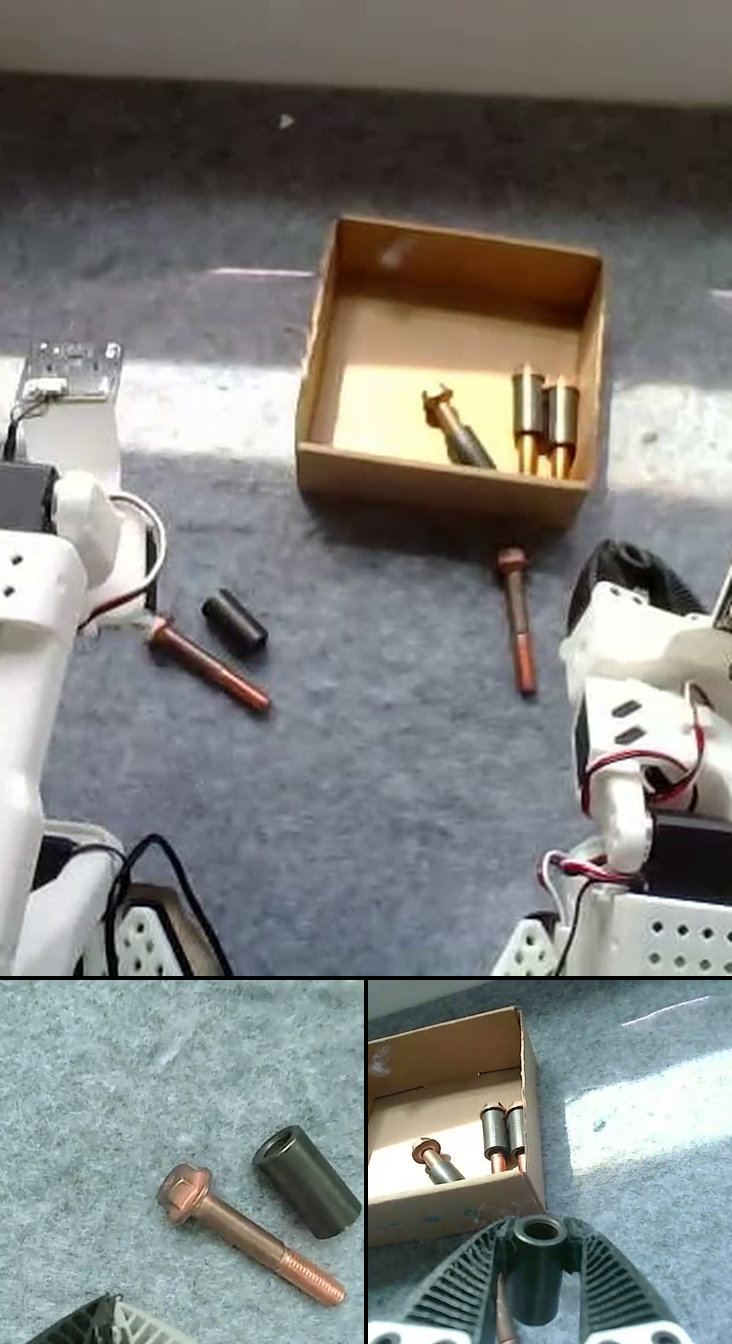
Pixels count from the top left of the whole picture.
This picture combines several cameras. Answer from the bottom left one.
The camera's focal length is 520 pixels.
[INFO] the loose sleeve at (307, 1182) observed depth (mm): 158
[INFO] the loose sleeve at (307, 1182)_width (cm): 1.7
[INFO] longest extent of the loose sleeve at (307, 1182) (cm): 3.7
